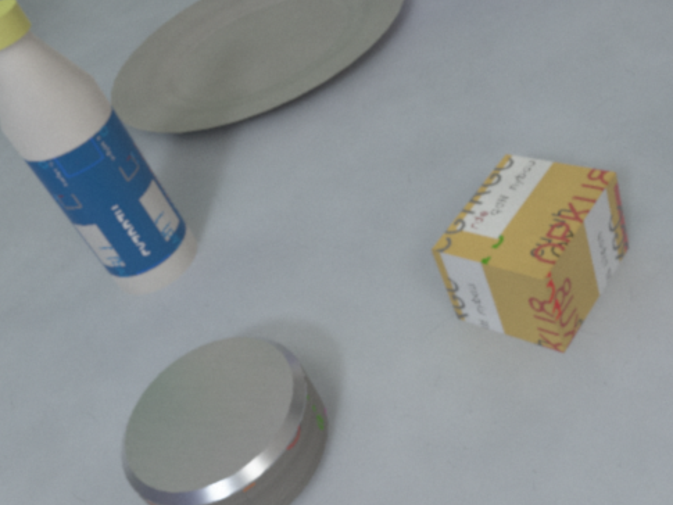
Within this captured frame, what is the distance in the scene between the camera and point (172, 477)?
1.070 feet

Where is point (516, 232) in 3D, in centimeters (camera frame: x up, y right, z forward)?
(0.8, 7.5, 33.9)

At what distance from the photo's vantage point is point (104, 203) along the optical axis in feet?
1.429

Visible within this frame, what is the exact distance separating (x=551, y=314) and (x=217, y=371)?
0.476 feet

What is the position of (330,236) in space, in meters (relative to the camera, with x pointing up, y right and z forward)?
(0.009, -0.003, 0.457)

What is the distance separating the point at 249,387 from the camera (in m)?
0.347

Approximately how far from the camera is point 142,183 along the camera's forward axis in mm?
447

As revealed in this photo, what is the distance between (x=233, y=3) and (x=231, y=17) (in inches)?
0.70

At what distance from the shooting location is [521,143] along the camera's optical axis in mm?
457

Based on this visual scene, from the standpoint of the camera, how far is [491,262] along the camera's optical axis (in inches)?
13.04

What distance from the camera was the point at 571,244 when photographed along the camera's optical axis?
1.073ft

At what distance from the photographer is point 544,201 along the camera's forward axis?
0.346 metres

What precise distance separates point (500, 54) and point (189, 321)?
265 millimetres

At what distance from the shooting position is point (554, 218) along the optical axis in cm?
33.7

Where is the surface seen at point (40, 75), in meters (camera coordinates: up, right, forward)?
(0.086, -0.144, 0.398)
